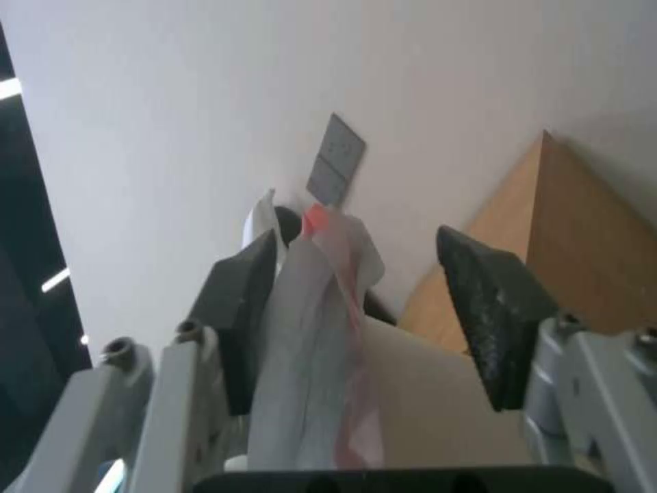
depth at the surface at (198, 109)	0.912 meters.
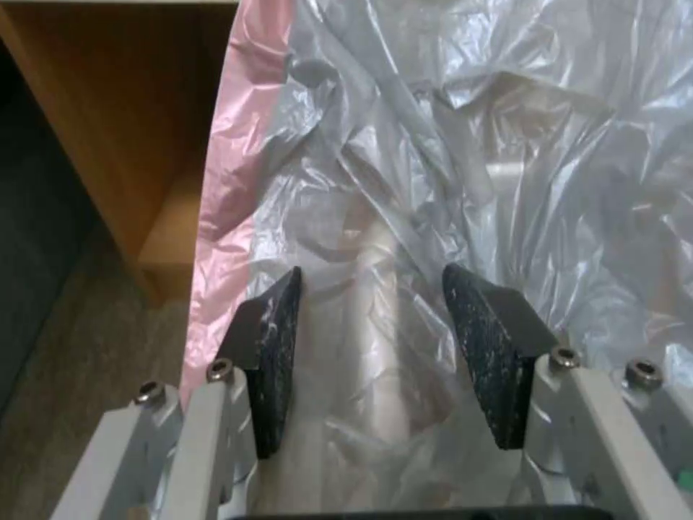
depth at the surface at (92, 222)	0.487 meters.
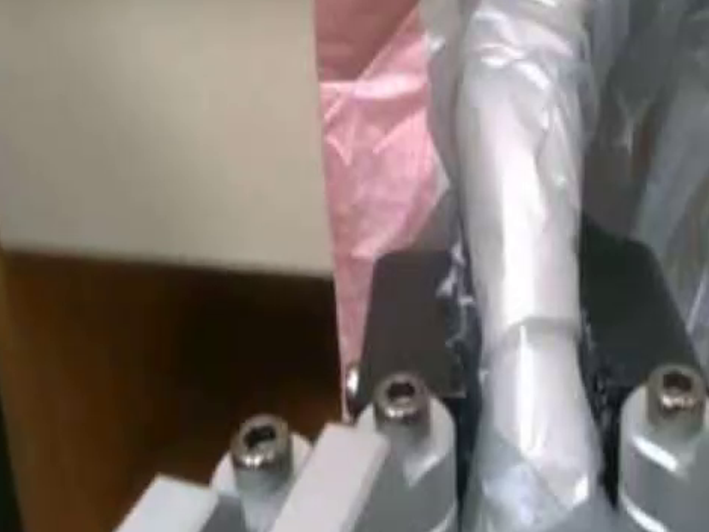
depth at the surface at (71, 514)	0.500 meters.
